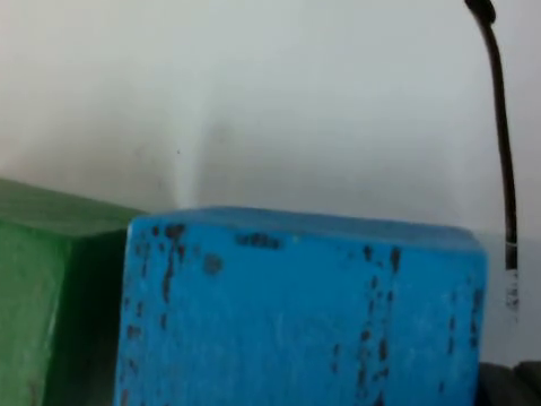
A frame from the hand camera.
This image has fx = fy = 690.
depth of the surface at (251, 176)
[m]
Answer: 0.144 meters
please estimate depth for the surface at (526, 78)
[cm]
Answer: 13.4 centimeters
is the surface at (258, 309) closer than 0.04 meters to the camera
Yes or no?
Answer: No
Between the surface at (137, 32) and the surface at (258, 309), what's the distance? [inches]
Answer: 3.2 inches
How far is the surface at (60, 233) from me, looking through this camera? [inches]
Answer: 4.0 inches
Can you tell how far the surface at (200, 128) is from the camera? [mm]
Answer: 147 millimeters
